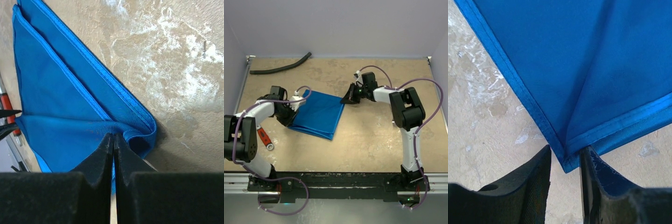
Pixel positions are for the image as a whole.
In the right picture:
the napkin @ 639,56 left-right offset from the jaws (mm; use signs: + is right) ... 48
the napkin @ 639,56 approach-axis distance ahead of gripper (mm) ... 37
